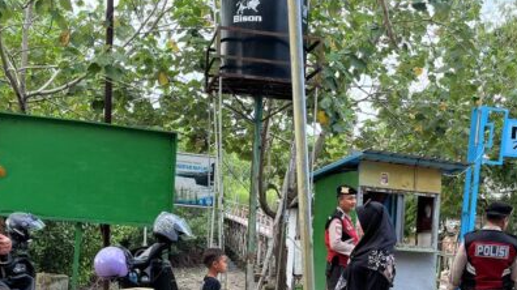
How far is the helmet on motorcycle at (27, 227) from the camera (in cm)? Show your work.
Opposite edges: (5, 226), (45, 226)
Actual size ~ 34.8 cm
Size in pixels = 45 - 5 = 40 px
Focal length ~ 630 px
Distance from the camera = focal length * actual size / size in pixels = 630 * 34.8 / 40 = 548.1 cm
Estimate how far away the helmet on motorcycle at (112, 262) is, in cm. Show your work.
Opposite edges: (92, 262), (130, 262)
Actual size ~ 28.1 cm
Size in pixels = 130 - 92 = 38 px
Distance from the camera = focal length * actual size / size in pixels = 630 * 28.1 / 38 = 465.9 cm
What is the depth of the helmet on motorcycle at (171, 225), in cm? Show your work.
Opposite edges: (154, 220), (195, 237)
Actual size ~ 36.5 cm
Size in pixels = sqrt((195 - 154)**2 + (237 - 220)**2) = 44 px
Distance from the camera = focal length * actual size / size in pixels = 630 * 36.5 / 44 = 522.6 cm
